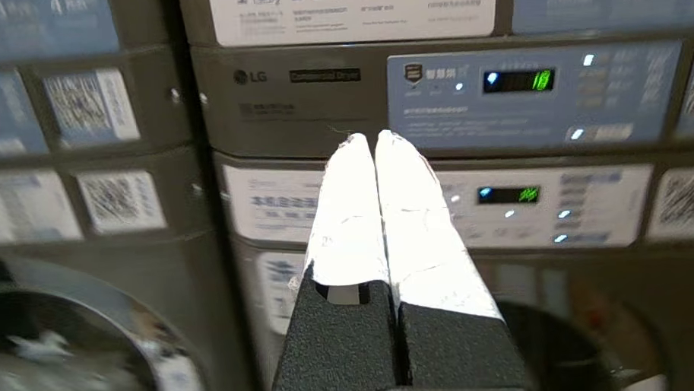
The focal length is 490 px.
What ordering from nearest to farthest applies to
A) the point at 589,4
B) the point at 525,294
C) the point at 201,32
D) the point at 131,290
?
1. the point at 589,4
2. the point at 201,32
3. the point at 525,294
4. the point at 131,290

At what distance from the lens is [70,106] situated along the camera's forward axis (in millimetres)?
579

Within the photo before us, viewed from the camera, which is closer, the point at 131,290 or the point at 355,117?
the point at 355,117

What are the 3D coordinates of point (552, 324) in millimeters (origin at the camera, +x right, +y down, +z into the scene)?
(273, 171, 678)

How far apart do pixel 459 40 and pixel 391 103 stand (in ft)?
0.30

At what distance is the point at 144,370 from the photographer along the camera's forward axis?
2.679ft

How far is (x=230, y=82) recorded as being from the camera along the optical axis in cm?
53.5

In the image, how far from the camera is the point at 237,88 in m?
0.54

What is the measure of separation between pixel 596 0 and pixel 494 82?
114 mm

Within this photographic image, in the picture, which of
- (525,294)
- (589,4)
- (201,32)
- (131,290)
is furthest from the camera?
(131,290)

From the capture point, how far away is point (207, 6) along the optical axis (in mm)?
497

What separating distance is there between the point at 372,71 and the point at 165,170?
0.30 metres

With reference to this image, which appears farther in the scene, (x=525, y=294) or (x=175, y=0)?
(x=525, y=294)

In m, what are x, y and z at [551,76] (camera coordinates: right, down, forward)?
(0.202, -0.119, 0.492)

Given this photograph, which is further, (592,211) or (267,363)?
(267,363)

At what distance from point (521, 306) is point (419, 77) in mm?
342

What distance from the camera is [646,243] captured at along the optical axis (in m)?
0.59

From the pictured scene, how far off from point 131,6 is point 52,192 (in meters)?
0.27

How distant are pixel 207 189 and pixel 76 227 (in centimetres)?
18.6

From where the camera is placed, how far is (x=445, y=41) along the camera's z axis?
482 mm

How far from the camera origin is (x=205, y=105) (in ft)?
1.89

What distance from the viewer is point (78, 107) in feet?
1.90

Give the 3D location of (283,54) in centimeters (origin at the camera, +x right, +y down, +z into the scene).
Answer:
(-6.7, -14.7, 50.7)
